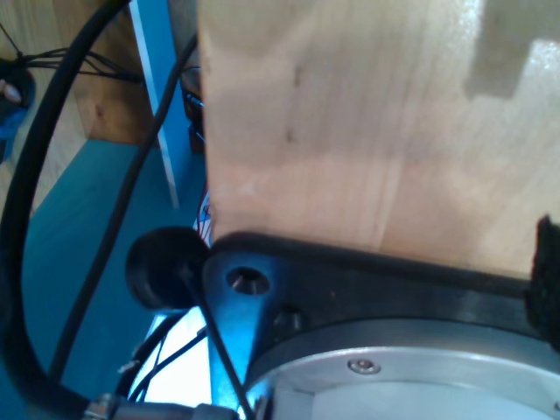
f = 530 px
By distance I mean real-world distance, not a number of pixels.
How far is the spot at <217, 368> from the spot at <470, 220>? No need to be exact.
94 mm
Straight-line distance, the spot at <55, 224> to the spot at <168, 267>? No need to be exact.
1138 mm
How big is the depth gap between the spot at <55, 224> and the spot at <470, 220>? No need to be exact.
1067 mm
Give me the range from the camera to the spot at <168, 267>. No need to be exact.
145 mm
If I drew a straight line from the spot at <493, 133> to the spot at <260, 96>, how long would it be? No need to be exact.
45 mm
How much farther away does the spot at <217, 368> sit than the spot at <223, 19>? No need to be exact.
74 mm
From this vantage point, how far off is the spot at <493, 133>? No need to be exact.
102 mm
